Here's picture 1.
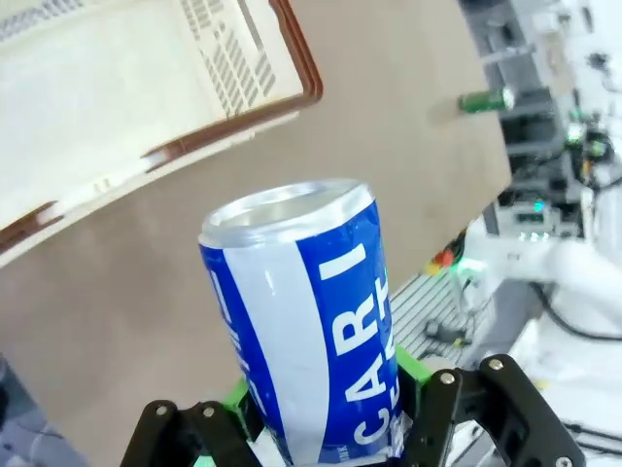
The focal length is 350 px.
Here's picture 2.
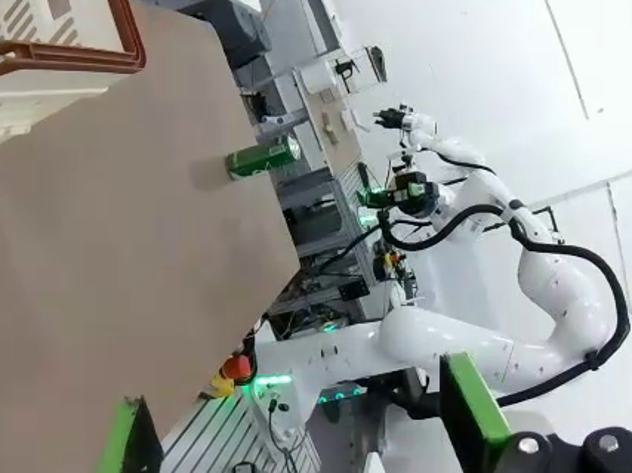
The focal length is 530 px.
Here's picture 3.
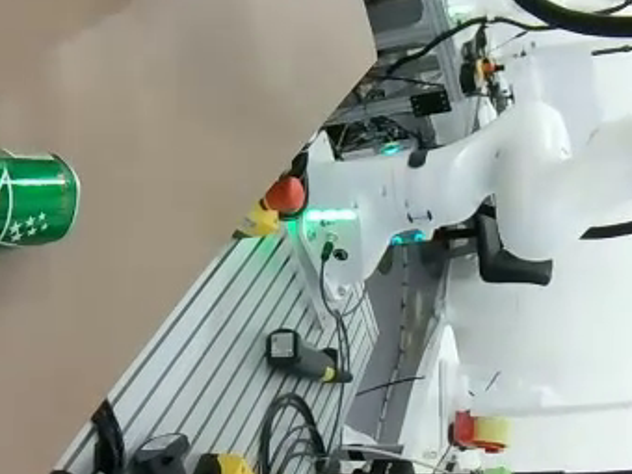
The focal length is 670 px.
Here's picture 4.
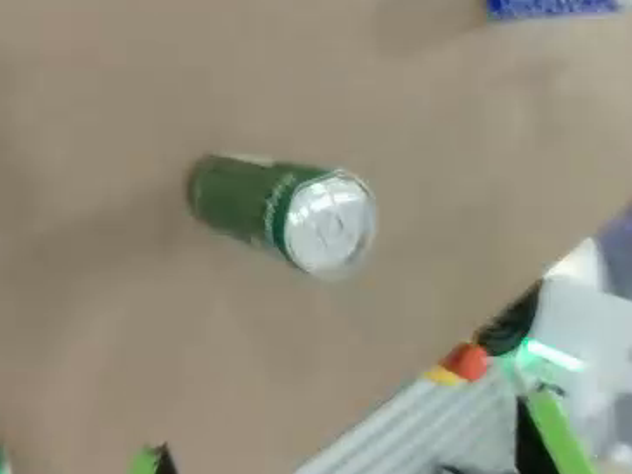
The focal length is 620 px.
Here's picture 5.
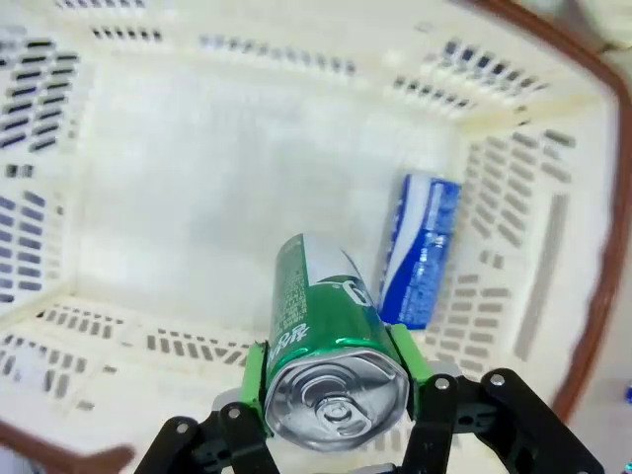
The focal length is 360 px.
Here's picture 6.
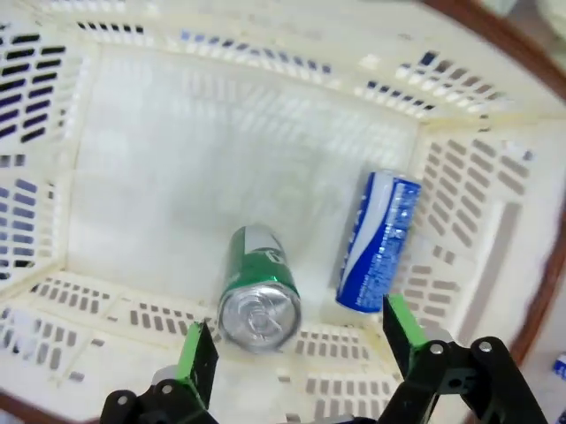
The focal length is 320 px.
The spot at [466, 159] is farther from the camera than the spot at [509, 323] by 76 mm.
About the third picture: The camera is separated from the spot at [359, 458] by 1078 mm.
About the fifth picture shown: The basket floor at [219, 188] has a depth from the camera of 299 mm.
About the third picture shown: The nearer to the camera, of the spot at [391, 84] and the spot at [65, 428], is the spot at [65, 428].
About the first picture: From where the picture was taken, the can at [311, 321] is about 84 mm away.
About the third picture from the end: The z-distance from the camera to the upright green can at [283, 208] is 298 mm.
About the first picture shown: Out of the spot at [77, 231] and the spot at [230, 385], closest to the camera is the spot at [77, 231].
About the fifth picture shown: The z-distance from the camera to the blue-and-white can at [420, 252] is 285 mm.
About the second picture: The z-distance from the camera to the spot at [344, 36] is 4356 mm.
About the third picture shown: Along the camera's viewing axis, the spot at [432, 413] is 1232 mm out.
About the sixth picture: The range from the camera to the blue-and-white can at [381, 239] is 278 mm.
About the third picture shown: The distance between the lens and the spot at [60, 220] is 334 mm.
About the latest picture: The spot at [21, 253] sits 211 mm from the camera.
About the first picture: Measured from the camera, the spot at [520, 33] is 2860 mm away.
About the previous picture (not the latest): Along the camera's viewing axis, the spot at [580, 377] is 150 mm out.
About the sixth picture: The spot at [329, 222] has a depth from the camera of 317 mm.
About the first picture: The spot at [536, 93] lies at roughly 2366 mm from the camera.
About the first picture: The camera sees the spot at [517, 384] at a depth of 91 mm.
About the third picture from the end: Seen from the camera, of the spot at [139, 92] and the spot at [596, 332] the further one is the spot at [596, 332].
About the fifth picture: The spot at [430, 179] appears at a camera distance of 281 mm.
